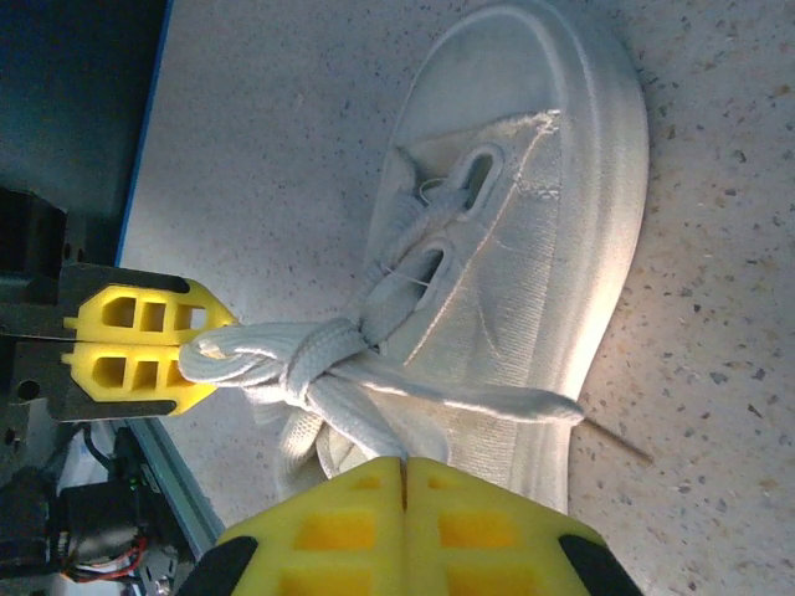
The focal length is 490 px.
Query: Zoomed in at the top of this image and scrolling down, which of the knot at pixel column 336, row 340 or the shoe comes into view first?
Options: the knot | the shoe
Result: the shoe
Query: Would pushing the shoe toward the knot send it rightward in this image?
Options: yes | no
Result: no
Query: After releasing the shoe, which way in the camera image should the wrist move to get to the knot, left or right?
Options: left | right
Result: left
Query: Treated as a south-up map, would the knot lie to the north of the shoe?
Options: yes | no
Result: yes
